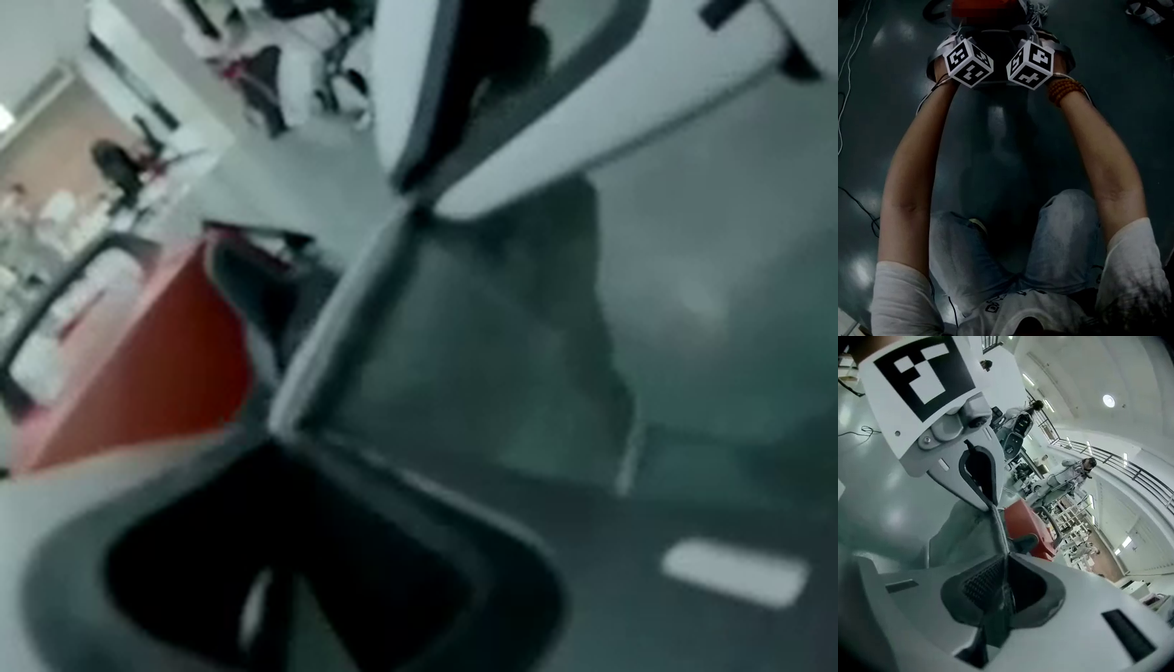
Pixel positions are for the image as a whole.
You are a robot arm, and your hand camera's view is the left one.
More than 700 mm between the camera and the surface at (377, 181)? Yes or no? Yes
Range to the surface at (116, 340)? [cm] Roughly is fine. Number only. 18
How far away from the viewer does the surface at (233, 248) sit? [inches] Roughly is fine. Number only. 7
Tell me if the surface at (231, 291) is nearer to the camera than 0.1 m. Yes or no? No
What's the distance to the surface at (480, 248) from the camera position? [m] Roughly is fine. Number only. 0.15
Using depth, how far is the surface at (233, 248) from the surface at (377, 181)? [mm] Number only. 994
